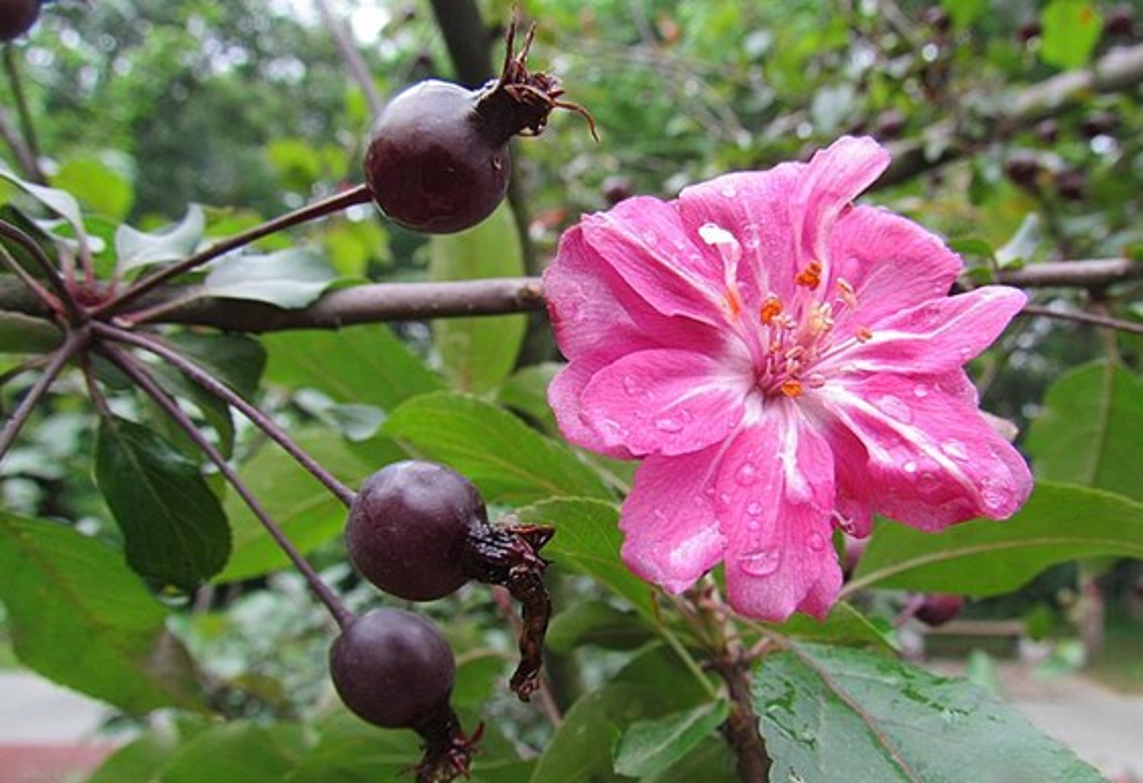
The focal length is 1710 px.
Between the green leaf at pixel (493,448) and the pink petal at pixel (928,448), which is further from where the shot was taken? The green leaf is the farther one.
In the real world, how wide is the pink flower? I'd estimate 4.5 centimeters.
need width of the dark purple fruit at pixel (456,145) It's about 1.2 centimeters across.
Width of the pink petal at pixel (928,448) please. Just about 1.4 centimeters.
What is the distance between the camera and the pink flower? Close to 16.4 centimeters.
